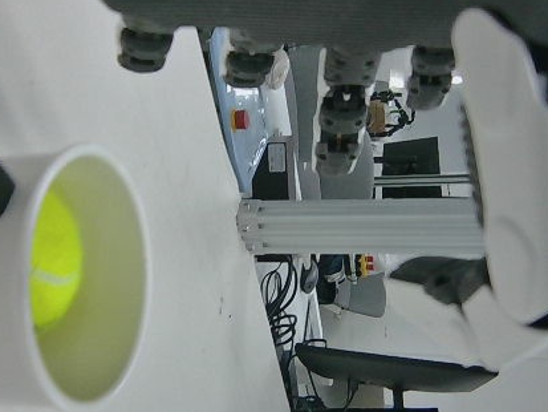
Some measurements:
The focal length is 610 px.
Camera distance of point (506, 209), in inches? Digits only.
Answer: 6.2
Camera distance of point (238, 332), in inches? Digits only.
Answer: 30.3
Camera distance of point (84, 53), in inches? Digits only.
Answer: 16.2
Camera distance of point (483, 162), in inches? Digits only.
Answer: 5.9
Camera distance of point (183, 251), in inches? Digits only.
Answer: 23.4
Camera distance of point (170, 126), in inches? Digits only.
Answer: 22.2
